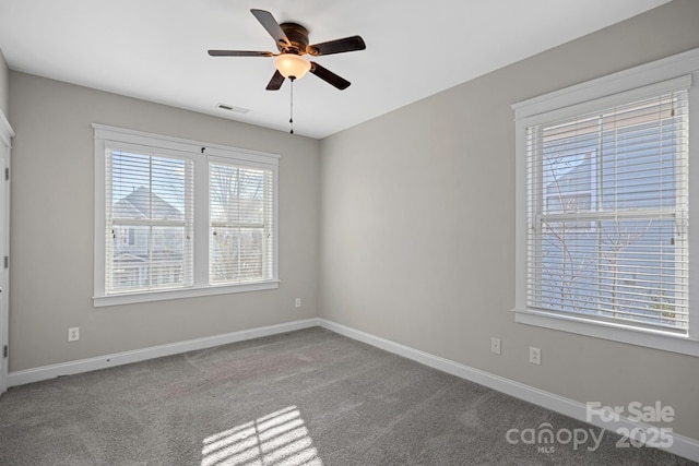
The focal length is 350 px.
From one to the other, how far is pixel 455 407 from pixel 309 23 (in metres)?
3.00

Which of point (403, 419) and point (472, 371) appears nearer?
point (403, 419)

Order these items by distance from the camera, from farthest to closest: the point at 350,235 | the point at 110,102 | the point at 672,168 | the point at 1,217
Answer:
the point at 350,235 → the point at 110,102 → the point at 1,217 → the point at 672,168

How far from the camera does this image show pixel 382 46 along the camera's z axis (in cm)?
269

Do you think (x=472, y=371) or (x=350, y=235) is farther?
(x=350, y=235)

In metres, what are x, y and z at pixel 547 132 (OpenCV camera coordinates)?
(1.56, -0.79, 2.79)

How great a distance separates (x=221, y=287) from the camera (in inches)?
168

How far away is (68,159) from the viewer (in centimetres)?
333

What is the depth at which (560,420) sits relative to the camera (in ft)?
8.31

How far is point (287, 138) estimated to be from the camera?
4.89 meters

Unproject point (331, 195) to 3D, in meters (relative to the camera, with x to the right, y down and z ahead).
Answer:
(-0.25, -0.52, 4.99)

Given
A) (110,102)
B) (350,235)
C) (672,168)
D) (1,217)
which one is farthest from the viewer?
(350,235)

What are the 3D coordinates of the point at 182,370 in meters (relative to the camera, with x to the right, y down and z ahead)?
(-1.63, 1.35, 3.47)

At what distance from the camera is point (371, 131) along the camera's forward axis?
14.2 ft

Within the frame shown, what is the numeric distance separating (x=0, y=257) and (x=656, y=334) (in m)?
4.79

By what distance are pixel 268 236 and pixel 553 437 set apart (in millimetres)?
3658

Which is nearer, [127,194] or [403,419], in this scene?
[403,419]

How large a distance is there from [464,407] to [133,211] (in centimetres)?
363

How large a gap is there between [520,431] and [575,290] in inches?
42.3

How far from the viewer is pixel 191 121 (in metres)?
4.08

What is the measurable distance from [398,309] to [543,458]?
2029mm

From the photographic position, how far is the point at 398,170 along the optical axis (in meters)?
4.00

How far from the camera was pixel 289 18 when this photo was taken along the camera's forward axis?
92.3 inches
